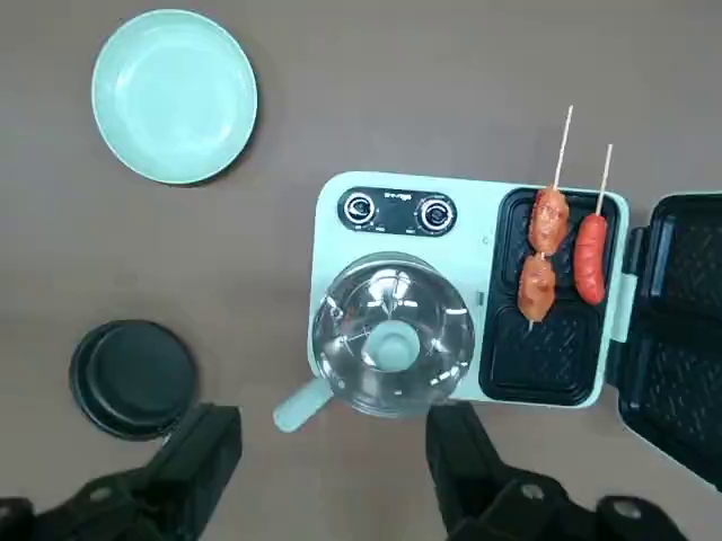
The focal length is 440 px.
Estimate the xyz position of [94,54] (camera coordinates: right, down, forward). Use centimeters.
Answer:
(-33.5, -27.4, 53.6)

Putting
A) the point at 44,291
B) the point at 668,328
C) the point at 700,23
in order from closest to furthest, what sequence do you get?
1. the point at 668,328
2. the point at 700,23
3. the point at 44,291

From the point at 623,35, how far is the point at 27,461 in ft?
3.157

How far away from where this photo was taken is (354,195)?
0.489 m

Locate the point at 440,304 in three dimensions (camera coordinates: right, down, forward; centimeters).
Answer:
(7.5, 2.9, 43.3)

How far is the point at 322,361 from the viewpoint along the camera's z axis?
1.419 ft

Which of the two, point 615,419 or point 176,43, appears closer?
point 176,43

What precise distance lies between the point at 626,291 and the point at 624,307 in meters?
0.018

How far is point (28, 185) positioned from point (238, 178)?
0.275 m

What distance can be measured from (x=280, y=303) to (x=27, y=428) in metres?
0.403

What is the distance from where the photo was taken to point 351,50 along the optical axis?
20.77 inches

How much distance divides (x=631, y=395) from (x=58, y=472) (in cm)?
75.5

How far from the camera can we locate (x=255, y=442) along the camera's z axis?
598 millimetres

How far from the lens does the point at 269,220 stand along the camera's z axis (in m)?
0.557

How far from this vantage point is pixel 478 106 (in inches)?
20.94

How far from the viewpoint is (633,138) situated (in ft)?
1.744

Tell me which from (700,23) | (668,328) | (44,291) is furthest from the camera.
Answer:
(44,291)

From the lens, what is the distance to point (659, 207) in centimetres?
45.9

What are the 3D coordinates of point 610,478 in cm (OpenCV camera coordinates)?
(33.6, 27.8, 59.0)

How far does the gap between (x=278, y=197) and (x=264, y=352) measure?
0.669 feet

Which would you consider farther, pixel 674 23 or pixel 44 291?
pixel 44 291

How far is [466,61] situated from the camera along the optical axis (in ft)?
1.723

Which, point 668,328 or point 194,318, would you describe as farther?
point 194,318
